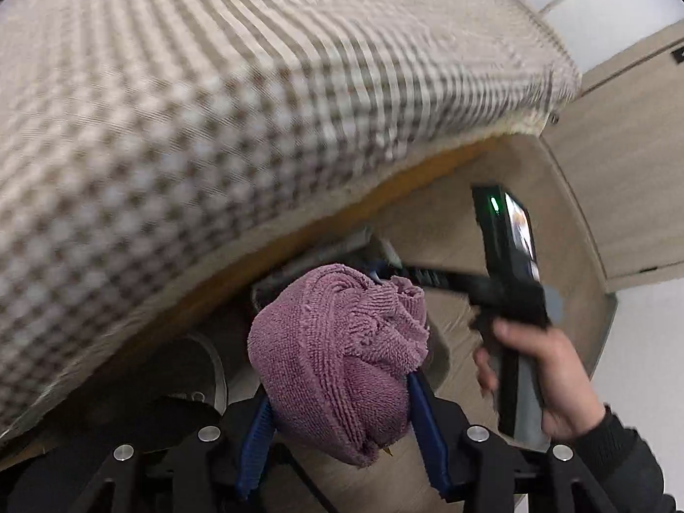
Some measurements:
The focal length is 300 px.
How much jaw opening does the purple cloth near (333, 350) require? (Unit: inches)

2.3

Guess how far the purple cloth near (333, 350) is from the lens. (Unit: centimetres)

9.4

